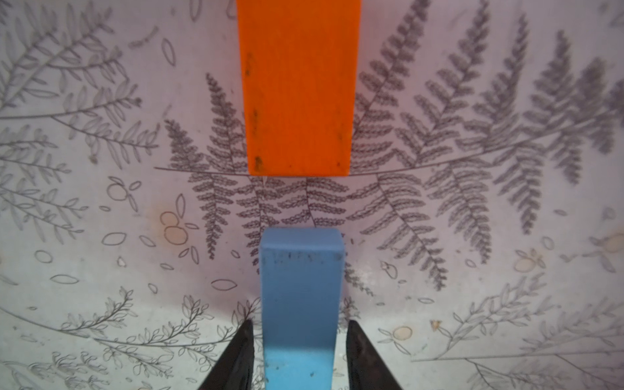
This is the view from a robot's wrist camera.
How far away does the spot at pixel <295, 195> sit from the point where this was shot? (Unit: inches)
I'd estimate 3.0 in.
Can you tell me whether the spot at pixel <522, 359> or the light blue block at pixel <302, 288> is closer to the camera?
Going with the light blue block at pixel <302, 288>.
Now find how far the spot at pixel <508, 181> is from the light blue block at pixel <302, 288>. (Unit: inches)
roughly 3.1 in
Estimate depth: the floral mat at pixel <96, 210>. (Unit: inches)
Approximately 3.0 in.
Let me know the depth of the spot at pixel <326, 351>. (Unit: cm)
It's about 8.1 cm away.
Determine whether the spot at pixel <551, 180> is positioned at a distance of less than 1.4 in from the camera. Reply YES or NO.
NO
